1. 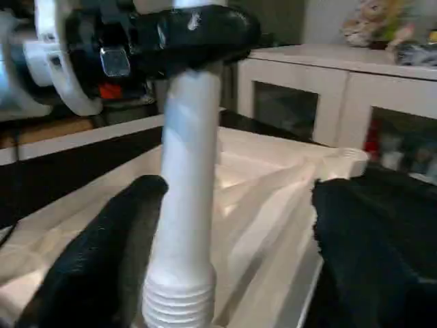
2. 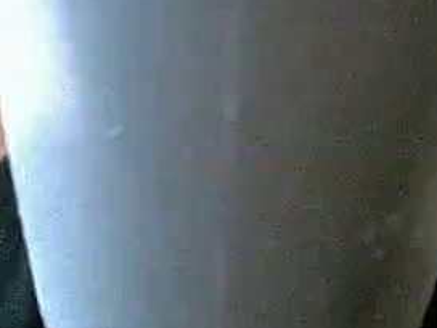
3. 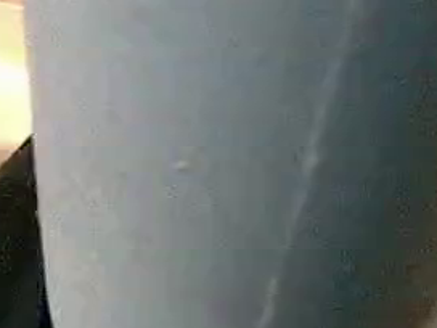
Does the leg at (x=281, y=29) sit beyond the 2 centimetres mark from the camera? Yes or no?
Yes.

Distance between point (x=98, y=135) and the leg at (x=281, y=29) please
Point (x=98, y=135) and the leg at (x=281, y=29) are 1.8 centimetres apart.

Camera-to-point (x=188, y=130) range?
Along the camera's viewing axis, point (x=188, y=130) is 4.8 centimetres out.

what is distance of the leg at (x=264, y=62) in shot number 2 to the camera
The leg at (x=264, y=62) in shot number 2 has a depth from the camera of 4.4 centimetres.

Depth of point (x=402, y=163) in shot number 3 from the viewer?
Seen from the camera, point (x=402, y=163) in shot number 3 lies at a depth of 4.9 centimetres.

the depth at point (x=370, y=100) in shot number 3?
Point (x=370, y=100) in shot number 3 sits 4.5 centimetres from the camera.

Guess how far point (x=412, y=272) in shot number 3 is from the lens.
Point (x=412, y=272) in shot number 3 sits 5.8 centimetres from the camera.

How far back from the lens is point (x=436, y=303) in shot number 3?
In camera coordinates, point (x=436, y=303) in shot number 3 has a depth of 6.5 centimetres.

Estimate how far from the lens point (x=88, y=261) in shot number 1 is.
The camera is separated from point (x=88, y=261) in shot number 1 by 5.7 centimetres.

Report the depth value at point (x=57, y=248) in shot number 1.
The camera's distance to point (x=57, y=248) in shot number 1 comes out to 32.4 centimetres.

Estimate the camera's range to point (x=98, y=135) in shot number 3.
The distance from the camera to point (x=98, y=135) in shot number 3 is 5.2 centimetres.

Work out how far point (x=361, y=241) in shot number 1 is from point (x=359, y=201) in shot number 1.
Measured point to point, point (x=361, y=241) in shot number 1 and point (x=359, y=201) in shot number 1 are 1.2 centimetres apart.

